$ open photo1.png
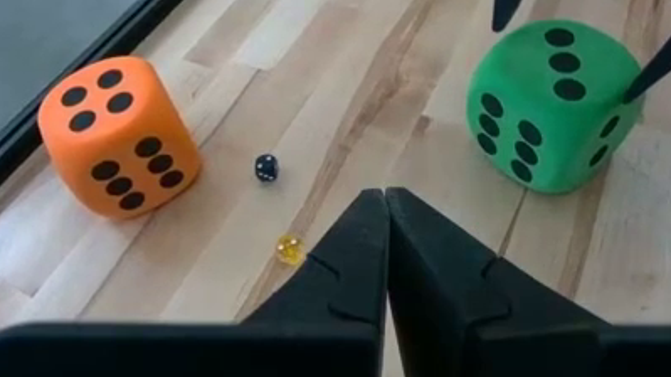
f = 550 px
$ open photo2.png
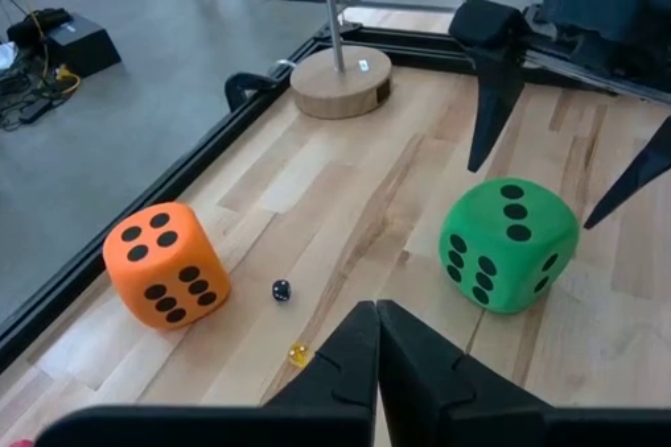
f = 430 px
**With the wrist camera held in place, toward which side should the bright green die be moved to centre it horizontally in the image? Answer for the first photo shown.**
Left

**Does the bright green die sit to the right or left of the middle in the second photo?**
Right

